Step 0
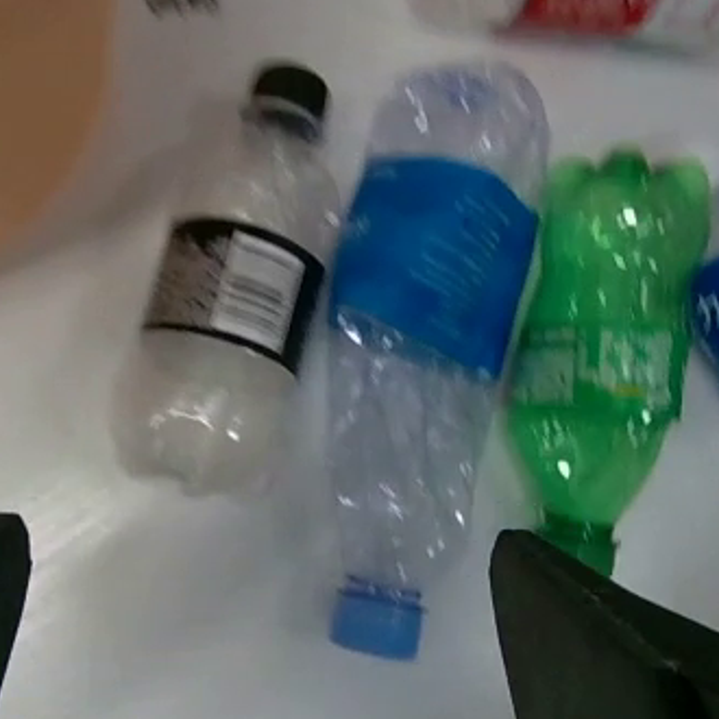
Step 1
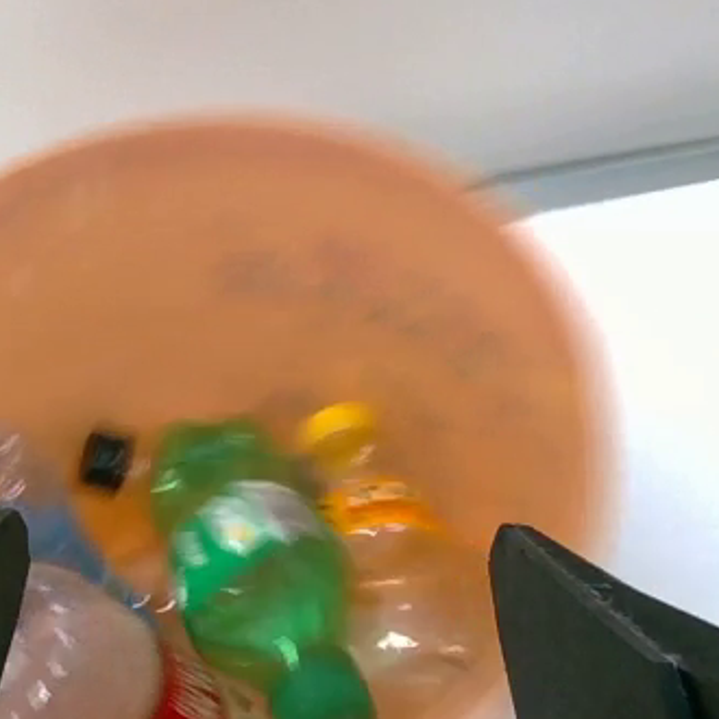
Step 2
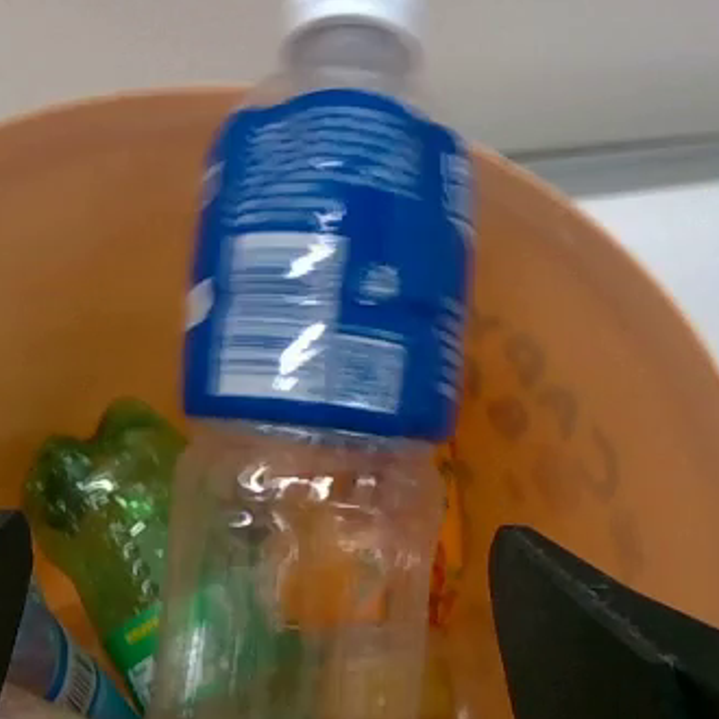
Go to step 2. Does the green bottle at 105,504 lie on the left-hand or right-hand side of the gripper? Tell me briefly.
Horizontally, the green bottle at 105,504 is offset from the gripper to the left.

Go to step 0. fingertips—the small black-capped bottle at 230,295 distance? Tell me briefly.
From the end effector fingertips to the small black-capped bottle at 230,295 it is 0.134 m.

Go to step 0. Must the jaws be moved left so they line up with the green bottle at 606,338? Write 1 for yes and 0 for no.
0

